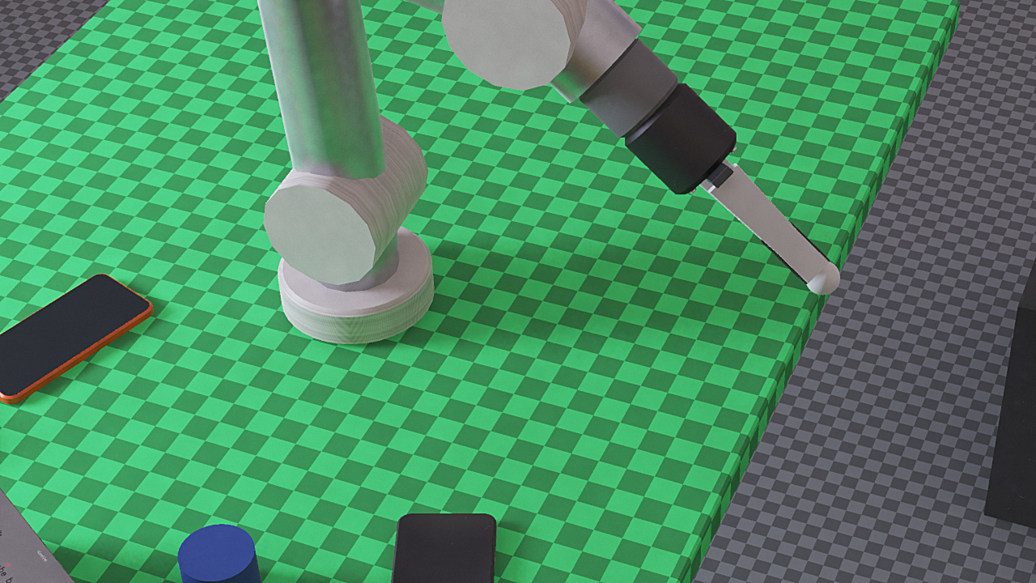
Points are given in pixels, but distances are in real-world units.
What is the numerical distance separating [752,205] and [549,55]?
0.169m

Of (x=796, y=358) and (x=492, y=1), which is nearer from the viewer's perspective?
(x=492, y=1)

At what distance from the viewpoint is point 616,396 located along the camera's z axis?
1.477m

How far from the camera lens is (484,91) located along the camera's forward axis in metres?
1.786

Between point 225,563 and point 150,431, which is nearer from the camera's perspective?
point 225,563

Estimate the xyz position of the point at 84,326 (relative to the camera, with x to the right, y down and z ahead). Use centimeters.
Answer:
(-33.4, 2.7, 154.6)

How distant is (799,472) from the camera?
8.576ft

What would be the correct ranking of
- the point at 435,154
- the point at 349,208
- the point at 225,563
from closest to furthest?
the point at 225,563 < the point at 349,208 < the point at 435,154

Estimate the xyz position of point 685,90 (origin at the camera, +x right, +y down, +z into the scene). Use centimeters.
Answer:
(11.3, -13.6, 135.4)

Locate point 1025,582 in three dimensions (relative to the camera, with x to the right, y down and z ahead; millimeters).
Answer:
(621, 356, 2457)

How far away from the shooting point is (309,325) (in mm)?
1527

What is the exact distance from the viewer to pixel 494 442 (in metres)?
1.445

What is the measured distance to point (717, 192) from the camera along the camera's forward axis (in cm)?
133.8

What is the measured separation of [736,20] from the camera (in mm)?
1859

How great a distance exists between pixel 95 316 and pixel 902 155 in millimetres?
1846

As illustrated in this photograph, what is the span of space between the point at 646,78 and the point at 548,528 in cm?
31.4

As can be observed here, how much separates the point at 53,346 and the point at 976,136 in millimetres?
1978

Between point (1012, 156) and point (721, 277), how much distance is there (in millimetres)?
1671

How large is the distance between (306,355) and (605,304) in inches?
9.24

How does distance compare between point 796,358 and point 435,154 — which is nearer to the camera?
point 796,358

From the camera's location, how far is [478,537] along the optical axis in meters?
1.363

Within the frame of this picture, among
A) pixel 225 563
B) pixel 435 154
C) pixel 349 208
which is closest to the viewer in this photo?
pixel 225 563

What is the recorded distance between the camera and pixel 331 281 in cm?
150.1
